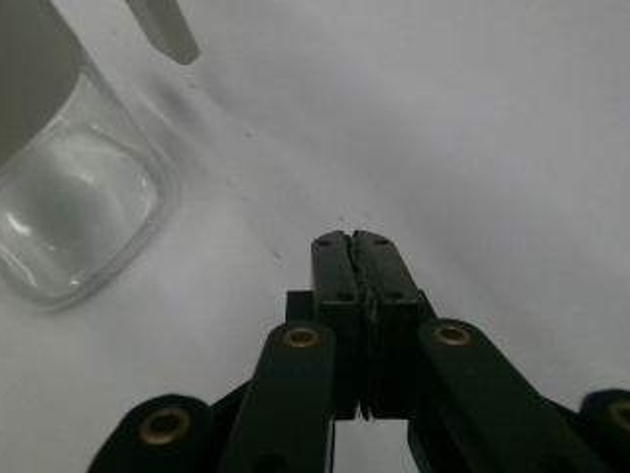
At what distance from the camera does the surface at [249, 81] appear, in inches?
About 7.6 in from the camera.

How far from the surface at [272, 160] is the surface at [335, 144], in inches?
Somewhere around 1.1 in.

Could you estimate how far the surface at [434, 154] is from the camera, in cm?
It's 17.7 cm away.

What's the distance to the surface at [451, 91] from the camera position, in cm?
Approximately 18.8 cm.

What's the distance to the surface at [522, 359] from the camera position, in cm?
That's 14.7 cm.

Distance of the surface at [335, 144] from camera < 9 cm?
no

